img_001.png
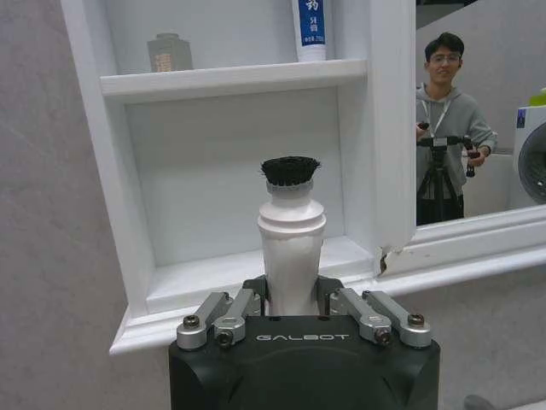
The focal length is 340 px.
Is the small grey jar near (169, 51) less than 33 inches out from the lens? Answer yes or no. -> yes
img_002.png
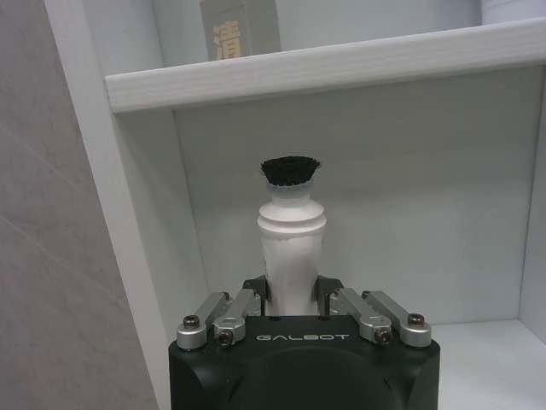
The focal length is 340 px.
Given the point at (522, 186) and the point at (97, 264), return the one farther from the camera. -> the point at (97, 264)
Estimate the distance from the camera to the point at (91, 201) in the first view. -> 15.9 inches
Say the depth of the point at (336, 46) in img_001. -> 15.6 inches
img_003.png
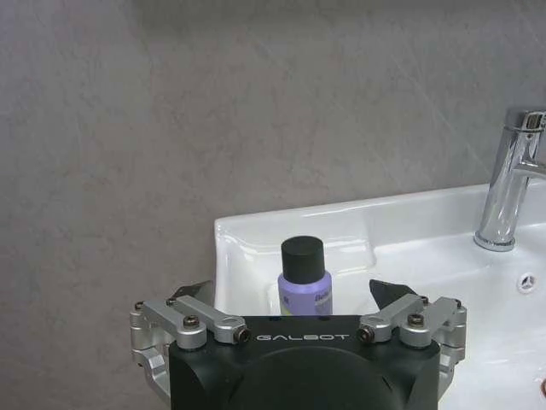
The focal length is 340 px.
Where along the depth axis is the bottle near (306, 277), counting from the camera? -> 10.2 inches
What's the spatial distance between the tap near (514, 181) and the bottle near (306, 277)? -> 13.4 inches
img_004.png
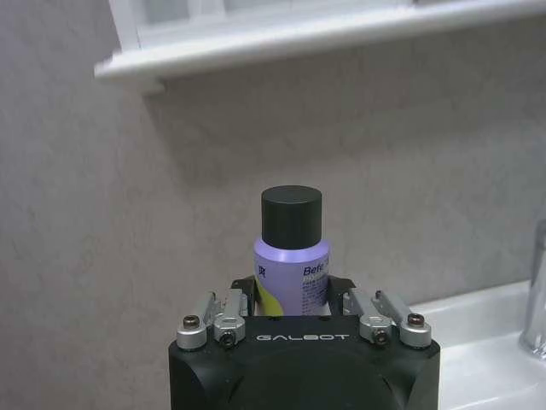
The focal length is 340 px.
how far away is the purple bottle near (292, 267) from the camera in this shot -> 7.2 inches
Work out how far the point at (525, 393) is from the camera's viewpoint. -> 16.5 inches
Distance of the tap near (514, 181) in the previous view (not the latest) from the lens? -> 16.8 inches
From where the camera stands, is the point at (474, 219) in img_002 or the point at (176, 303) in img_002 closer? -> the point at (176, 303) in img_002
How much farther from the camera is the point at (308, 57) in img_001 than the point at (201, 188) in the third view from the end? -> 4.4 inches
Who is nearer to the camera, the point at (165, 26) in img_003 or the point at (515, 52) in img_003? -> the point at (165, 26) in img_003
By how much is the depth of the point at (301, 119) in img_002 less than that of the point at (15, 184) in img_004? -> 6.8 inches
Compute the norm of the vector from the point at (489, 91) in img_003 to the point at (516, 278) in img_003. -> 10.2 inches
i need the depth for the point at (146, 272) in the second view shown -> 7.2 inches
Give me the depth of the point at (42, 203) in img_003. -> 17.3 inches
